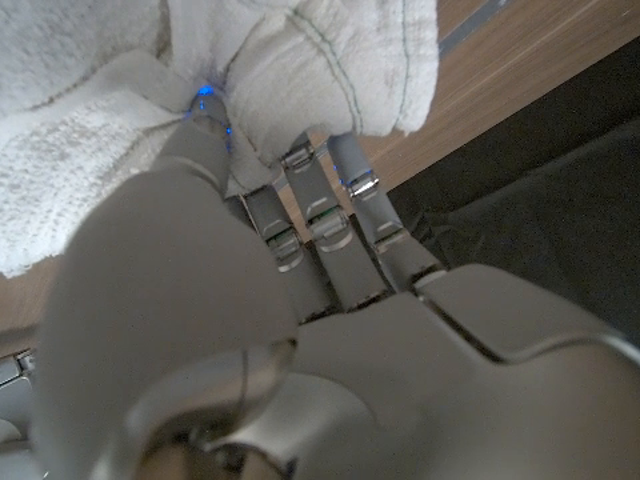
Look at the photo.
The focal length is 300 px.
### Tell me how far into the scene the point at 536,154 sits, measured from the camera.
39 centimeters.

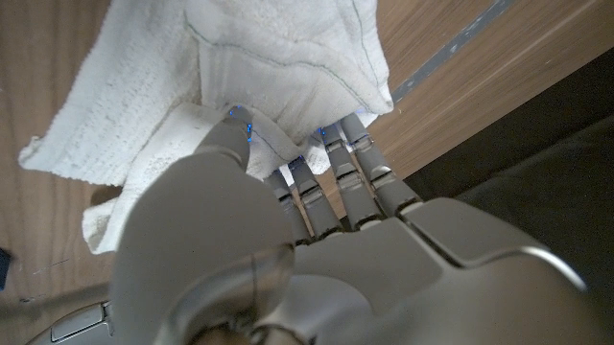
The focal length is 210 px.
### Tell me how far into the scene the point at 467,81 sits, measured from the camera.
20 centimeters.

